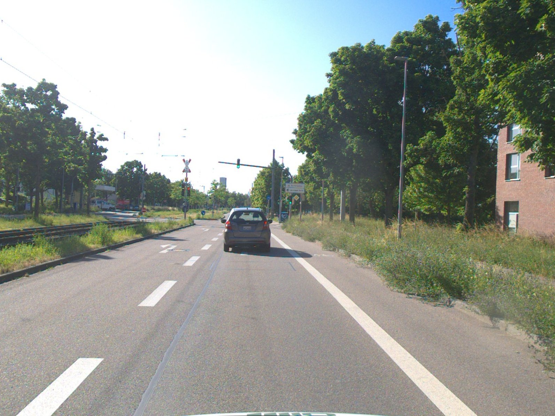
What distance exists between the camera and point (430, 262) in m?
9.92

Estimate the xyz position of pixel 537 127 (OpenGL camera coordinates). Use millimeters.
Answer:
(5293, 1571, -11534)

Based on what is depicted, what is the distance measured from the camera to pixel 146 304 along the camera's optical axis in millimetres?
8717

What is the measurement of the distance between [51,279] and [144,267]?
303cm

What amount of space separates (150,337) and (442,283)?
17.4ft

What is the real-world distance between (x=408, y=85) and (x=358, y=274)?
20431 mm

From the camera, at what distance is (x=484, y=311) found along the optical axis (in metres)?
7.84

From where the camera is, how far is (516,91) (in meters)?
11.6

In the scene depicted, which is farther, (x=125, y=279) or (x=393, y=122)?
(x=393, y=122)

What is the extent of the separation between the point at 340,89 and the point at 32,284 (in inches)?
940

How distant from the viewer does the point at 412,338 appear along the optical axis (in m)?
6.69

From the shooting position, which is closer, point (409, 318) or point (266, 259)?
point (409, 318)

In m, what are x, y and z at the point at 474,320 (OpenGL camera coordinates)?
(2.79, -1.52, -8.01)

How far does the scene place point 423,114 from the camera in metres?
31.5

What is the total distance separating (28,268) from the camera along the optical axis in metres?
11.9

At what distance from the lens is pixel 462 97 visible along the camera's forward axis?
22358mm

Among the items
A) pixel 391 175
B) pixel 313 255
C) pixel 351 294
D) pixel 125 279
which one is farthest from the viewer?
pixel 391 175

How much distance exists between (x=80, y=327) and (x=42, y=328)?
1.47 ft

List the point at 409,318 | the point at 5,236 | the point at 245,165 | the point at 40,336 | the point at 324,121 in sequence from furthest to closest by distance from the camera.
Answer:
the point at 245,165
the point at 324,121
the point at 5,236
the point at 409,318
the point at 40,336

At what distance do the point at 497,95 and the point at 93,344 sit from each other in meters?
11.7

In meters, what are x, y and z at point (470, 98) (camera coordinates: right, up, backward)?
(7.43, 4.04, -21.79)

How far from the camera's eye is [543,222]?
42377mm

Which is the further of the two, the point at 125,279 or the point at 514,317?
the point at 125,279
